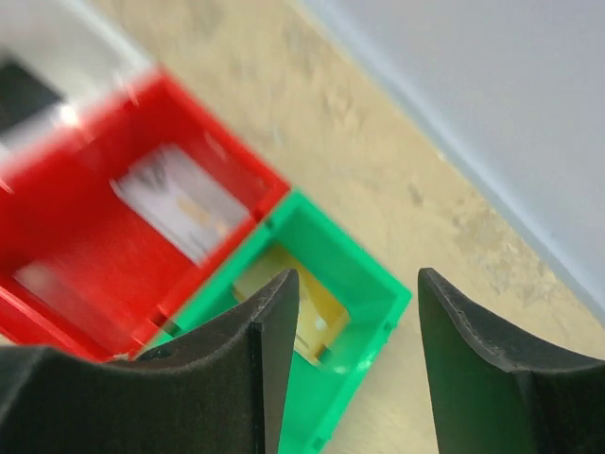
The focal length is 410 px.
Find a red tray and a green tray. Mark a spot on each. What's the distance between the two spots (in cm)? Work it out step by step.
Red tray: pixel (75, 278), depth ≈ 28.7 cm
Green tray: pixel (297, 227), depth ≈ 30.9 cm
Difference in the image plane ≈ 15.8 cm
Depth difference = 30.9 - 28.7 = 2.2 cm
Distance = sqrt(difference in the image plane^2 + depth difference^2) = sqrt(15.8^2 + 2.2^2) = 16.0 cm
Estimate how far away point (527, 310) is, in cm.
45.0
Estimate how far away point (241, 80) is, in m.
0.388
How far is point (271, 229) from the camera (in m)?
0.275
